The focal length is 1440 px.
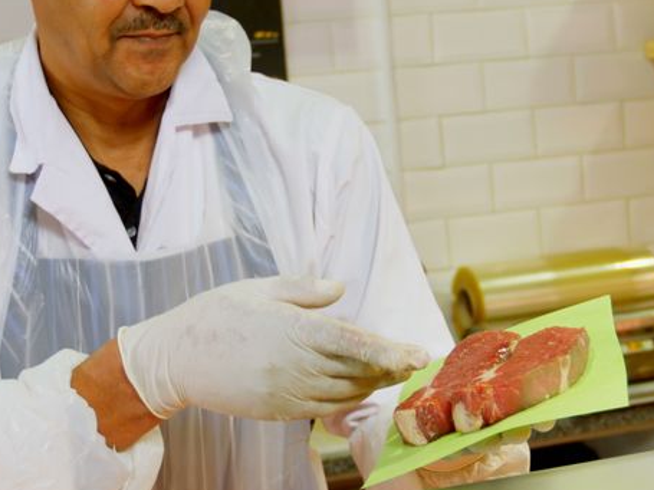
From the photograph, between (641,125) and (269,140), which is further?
(641,125)

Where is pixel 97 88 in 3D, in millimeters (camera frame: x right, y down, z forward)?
(-333, -227, 2107)

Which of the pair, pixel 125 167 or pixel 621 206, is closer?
pixel 125 167

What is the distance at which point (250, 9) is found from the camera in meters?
3.59

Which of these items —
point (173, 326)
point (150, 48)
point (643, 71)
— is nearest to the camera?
point (173, 326)

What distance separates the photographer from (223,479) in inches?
81.8

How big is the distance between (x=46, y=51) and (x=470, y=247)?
1.84m

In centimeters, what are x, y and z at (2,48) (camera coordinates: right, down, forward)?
(-50, -30, 225)

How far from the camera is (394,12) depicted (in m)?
3.70

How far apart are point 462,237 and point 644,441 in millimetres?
774

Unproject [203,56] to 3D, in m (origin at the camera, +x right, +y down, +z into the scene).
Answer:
(-0.19, -0.29, 2.22)

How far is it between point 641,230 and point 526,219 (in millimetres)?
350

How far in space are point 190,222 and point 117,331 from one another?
19 centimetres

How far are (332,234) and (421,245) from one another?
1603 millimetres

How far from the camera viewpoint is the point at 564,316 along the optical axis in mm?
1546

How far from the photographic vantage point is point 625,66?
3.89m

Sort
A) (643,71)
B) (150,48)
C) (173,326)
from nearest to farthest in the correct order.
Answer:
(173,326)
(150,48)
(643,71)

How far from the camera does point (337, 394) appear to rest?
65.9 inches

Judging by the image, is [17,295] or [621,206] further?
[621,206]

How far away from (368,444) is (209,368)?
35cm

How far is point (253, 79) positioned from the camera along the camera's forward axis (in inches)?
88.1

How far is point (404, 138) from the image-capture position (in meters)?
3.73

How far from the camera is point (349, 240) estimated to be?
84.5 inches
